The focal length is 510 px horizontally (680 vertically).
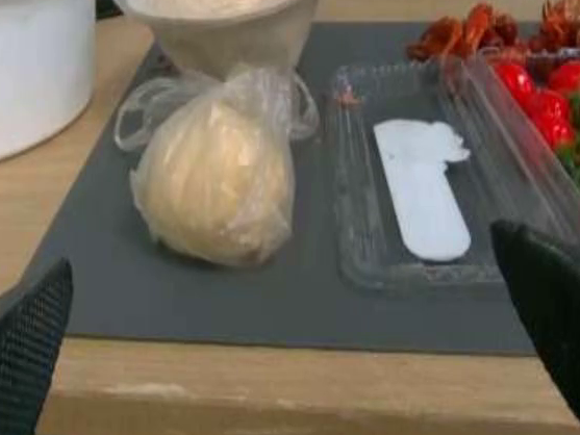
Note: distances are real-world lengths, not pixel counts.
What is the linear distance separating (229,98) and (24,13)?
0.15 m

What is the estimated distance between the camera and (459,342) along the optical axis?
23.0cm

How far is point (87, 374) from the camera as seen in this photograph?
0.21 metres

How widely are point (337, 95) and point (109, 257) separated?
204 millimetres

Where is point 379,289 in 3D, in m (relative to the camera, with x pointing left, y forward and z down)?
(-0.043, 0.252, 0.026)

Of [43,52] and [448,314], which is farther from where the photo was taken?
[43,52]

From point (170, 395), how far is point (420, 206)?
0.16 metres

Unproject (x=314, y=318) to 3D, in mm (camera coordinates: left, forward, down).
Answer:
(-11, 237, 35)

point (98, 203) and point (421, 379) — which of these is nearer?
point (421, 379)

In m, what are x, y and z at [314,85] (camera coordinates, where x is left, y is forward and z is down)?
(-0.020, 0.433, -0.083)

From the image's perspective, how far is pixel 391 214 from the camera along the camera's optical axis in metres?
0.29

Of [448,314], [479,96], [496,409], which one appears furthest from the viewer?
[479,96]

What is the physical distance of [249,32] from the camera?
0.35 metres

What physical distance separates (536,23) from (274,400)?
1.581ft

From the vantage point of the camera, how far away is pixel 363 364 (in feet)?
0.72

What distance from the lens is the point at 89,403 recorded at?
207 mm

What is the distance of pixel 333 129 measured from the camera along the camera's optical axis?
0.36 metres

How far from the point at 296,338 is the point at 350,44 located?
0.34m

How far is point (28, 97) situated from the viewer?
332 mm

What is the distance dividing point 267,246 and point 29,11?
0.644 ft

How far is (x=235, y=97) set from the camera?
0.26 meters

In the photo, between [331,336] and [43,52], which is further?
[43,52]

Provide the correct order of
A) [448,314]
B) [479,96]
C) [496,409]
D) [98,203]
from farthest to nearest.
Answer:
[479,96]
[98,203]
[448,314]
[496,409]
